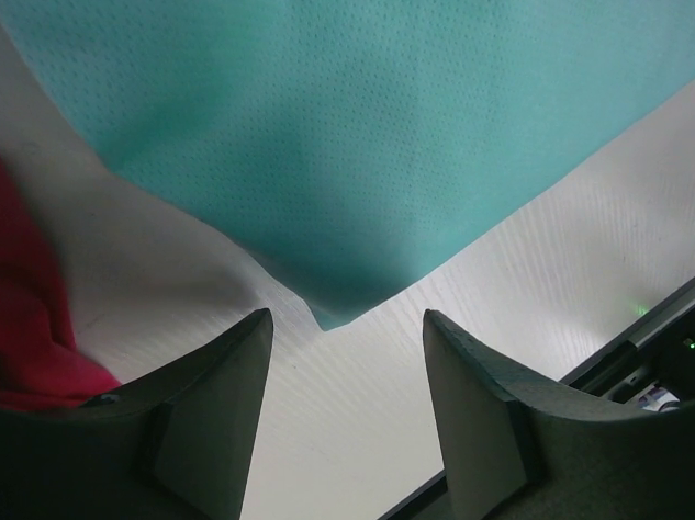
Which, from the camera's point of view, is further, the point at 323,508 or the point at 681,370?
the point at 681,370

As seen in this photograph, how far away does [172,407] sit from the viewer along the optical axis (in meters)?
0.069

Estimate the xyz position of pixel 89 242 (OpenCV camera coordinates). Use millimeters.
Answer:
(-70, -5, 117)

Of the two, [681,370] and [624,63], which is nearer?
[624,63]

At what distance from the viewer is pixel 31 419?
0.134 ft

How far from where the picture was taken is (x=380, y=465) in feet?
0.864

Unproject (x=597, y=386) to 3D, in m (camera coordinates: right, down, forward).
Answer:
(0.196, 0.099, 0.331)

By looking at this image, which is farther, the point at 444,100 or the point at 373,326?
the point at 373,326

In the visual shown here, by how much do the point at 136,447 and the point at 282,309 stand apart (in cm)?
10.2

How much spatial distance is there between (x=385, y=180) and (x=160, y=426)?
71 mm

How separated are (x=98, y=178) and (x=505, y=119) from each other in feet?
0.341

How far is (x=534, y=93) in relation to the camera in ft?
0.353

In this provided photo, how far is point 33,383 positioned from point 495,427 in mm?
119

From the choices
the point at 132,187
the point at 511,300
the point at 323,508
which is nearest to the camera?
the point at 132,187

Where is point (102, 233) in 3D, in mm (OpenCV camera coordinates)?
(-66, -7, 117)

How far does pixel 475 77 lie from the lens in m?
0.099

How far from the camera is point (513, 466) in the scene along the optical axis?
66mm

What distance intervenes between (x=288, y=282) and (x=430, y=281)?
86 mm

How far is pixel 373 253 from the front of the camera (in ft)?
0.381

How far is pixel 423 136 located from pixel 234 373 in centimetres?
7.2

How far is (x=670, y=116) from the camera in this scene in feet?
0.639

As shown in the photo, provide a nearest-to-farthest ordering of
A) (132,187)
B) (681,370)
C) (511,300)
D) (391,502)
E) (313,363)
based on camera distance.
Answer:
(132,187)
(313,363)
(511,300)
(391,502)
(681,370)

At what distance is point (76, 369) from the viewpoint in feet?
0.411
